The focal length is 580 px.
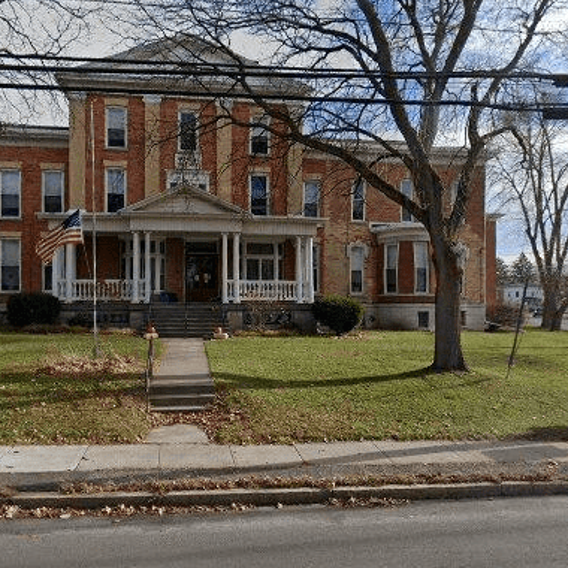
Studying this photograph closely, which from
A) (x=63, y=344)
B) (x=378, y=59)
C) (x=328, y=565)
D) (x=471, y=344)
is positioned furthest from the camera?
(x=471, y=344)

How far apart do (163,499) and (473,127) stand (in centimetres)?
1194

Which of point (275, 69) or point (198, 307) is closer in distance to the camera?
point (275, 69)

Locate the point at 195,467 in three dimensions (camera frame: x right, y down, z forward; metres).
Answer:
(-1.14, 2.33, 7.23)

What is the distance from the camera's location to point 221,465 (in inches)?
290

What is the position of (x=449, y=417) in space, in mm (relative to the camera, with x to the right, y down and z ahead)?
(2877, 2349, 10213)

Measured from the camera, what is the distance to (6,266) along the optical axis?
87.2ft

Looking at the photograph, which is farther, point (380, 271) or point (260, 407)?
point (380, 271)

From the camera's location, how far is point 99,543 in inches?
201

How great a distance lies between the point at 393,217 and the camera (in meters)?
31.5

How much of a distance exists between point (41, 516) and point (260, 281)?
61.8 ft

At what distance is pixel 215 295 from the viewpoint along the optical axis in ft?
89.5

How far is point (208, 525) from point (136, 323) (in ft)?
57.5

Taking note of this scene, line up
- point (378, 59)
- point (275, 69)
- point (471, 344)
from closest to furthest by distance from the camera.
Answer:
1. point (275, 69)
2. point (378, 59)
3. point (471, 344)

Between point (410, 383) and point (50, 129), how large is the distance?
21.3 metres

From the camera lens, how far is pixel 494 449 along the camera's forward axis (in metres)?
8.69

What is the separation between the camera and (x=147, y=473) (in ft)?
22.6

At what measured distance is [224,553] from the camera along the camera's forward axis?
4.97 metres

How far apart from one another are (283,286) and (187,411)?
1505cm

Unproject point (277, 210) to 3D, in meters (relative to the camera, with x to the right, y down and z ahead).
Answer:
(-0.36, -3.57, 28.34)

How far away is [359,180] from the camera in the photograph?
15027 mm

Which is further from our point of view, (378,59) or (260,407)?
(378,59)

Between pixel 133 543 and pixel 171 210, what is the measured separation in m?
20.3
